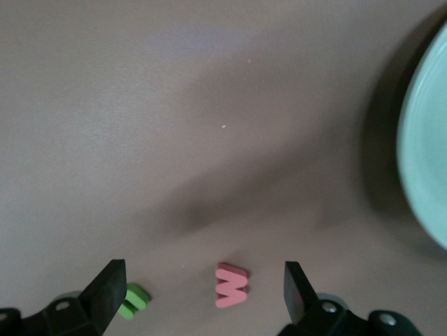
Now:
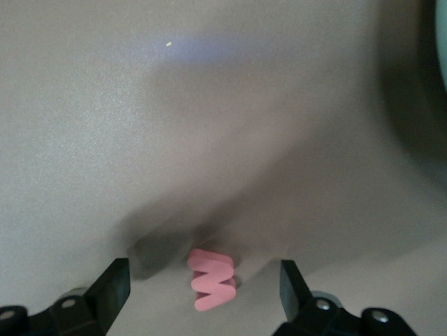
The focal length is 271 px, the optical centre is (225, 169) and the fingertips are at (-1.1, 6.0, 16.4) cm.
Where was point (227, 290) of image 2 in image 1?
[241, 294]
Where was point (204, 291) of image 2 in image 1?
[224, 294]
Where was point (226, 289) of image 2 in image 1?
[241, 293]
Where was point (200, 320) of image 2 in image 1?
[220, 315]
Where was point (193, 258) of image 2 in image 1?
[218, 270]
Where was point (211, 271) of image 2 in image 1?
[231, 280]
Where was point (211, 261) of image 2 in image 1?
[231, 273]
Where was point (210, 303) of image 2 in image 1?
[228, 303]
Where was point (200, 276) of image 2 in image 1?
[222, 283]
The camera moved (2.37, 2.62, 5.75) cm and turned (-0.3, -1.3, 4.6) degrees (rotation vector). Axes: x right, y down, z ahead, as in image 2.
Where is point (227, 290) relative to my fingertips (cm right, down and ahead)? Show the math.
In image 1: (241, 294)
Lens distortion: small
With the camera's turn undone = (241, 294) rotated by (0.3, 1.3, -4.6) degrees = (257, 291)
Disparity in x = 257 - 227 = 30 px
Pixels from centre = 257 - 225 = 32 px
Depth = (focal length * move right - pixels from centre * move ahead) / disparity = (271 * 2.37 - 32 * 5.75) / 30 = (642.27 - 184) / 30 = 458.27 / 30 = 15.3 cm
Right of the camera = (x - centre x) * depth / focal length = (227 - 225) * 15.3 / 271 = 0.1 cm
Down from the camera = (y - centre y) * depth / focal length = (290 - 169) * 15.3 / 271 = 6.8 cm
From the fingertips = (right, down, depth) - fingertips = (0.1, 6.8, 15.3) - (-1.1, 6.0, 16.4) = (1.2, 0.8, -1.1) cm
Would the fingertips close on that exact spot? yes
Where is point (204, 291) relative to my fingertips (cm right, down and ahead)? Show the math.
In image 1: (224, 294)
Lens distortion: small
With the camera's turn undone = (224, 294) rotated by (0.3, 1.3, -4.6) degrees = (240, 292)
Disparity in x = 240 - 204 = 36 px
Pixels from centre = 240 - 225 = 15 px
Depth = (focal length * move right - pixels from centre * move ahead) / disparity = (271 * 2.37 - 15 * 5.75) / 36 = (642.27 - 86.25) / 36 = 556.02 / 36 = 15.4 cm
Right of the camera = (x - centre x) * depth / focal length = (204 - 225) * 15.4 / 271 = -1.2 cm
Down from the camera = (y - centre y) * depth / focal length = (291 - 169) * 15.4 / 271 = 6.9 cm
From the fingertips = (right, down, depth) - fingertips = (-1.2, 6.9, 15.4) - (-1.1, 6.0, 16.4) = (-0.1, 0.9, -1.0) cm
Would the fingertips close on that exact spot? yes
